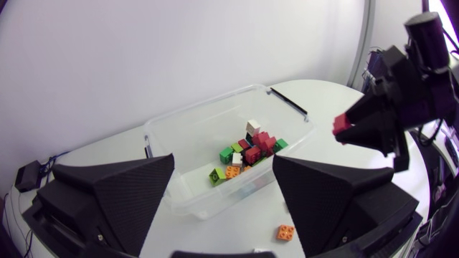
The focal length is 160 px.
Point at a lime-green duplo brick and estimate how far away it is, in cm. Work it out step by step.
Location: (226, 153)
Edges: (220, 161), (233, 149)
Span in the image = sqrt((233 - 220)^2 + (161 - 149)^2) = 18 px
True span ≈ 4.4 cm
Depth = focal length * true span / span in the image = 160 * 4.4 / 18 = 39.1 cm
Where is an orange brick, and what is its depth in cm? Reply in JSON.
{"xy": [285, 232], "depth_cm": 25.0}
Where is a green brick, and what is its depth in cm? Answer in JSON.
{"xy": [217, 178], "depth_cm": 35.8}
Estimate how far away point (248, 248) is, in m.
0.246
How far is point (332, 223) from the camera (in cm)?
4.1
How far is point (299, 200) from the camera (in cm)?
6.8
